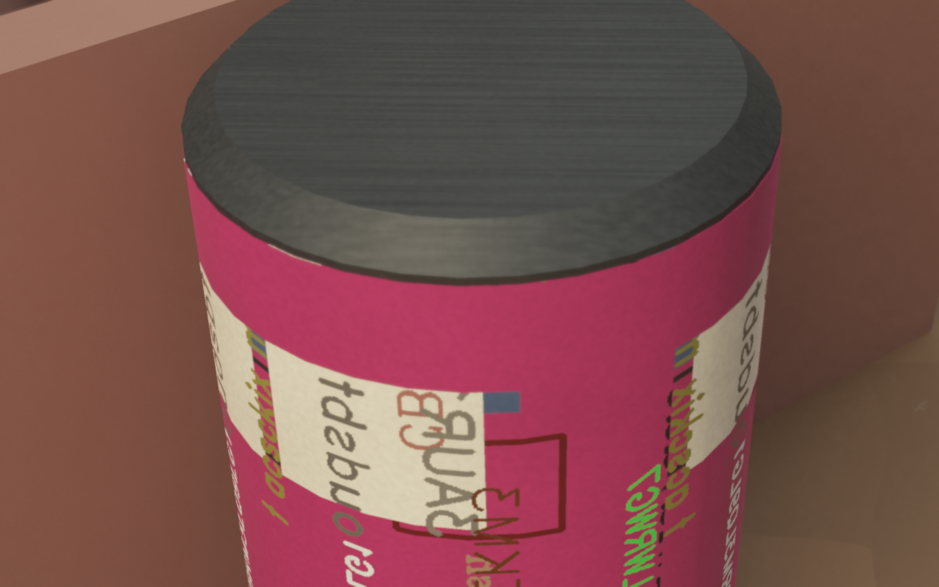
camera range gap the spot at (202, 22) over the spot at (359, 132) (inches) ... 1
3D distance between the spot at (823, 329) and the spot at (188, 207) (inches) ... 6
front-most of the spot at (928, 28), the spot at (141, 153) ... spot at (141, 153)
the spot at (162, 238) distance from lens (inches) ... 8
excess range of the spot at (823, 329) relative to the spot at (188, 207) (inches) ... 4
